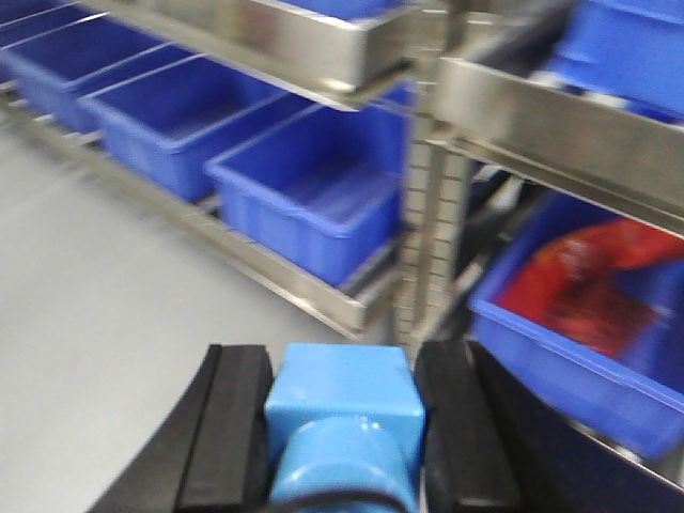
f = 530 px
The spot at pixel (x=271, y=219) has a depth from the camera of 102.4 cm.
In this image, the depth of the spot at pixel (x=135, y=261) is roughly 165.0 cm.
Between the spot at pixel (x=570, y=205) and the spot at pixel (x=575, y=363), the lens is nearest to the spot at pixel (x=575, y=363).
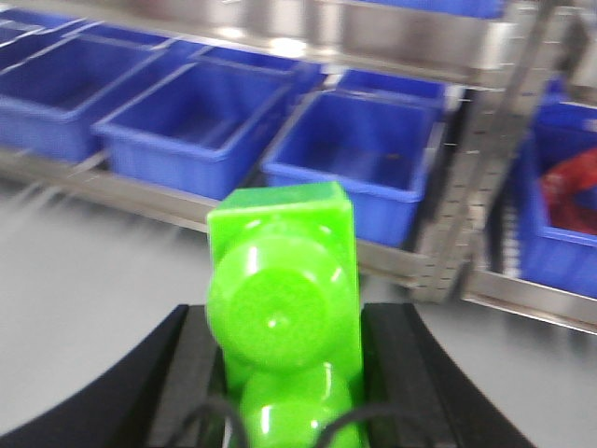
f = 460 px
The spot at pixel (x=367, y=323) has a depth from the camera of 10.8 cm.
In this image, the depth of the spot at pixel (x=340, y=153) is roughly 140.5 cm.
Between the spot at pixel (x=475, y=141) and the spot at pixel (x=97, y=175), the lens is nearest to the spot at pixel (x=475, y=141).
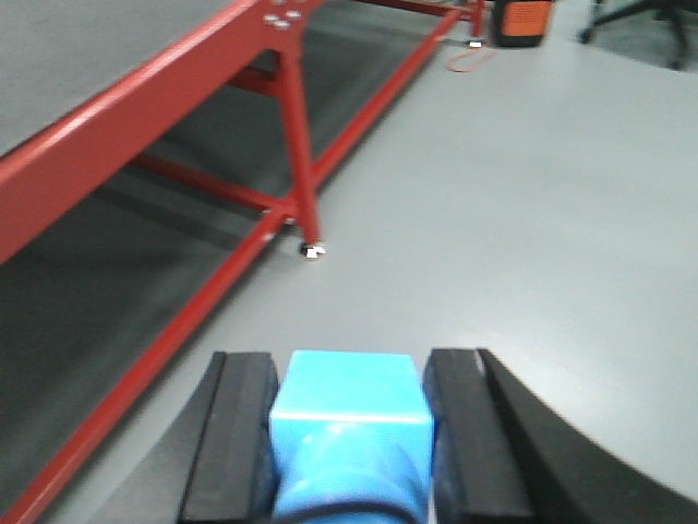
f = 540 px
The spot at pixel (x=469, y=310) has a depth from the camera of 145.7 cm.
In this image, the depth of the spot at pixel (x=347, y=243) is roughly 164.2 cm.
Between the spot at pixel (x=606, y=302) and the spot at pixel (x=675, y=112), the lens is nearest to the spot at pixel (x=606, y=302).
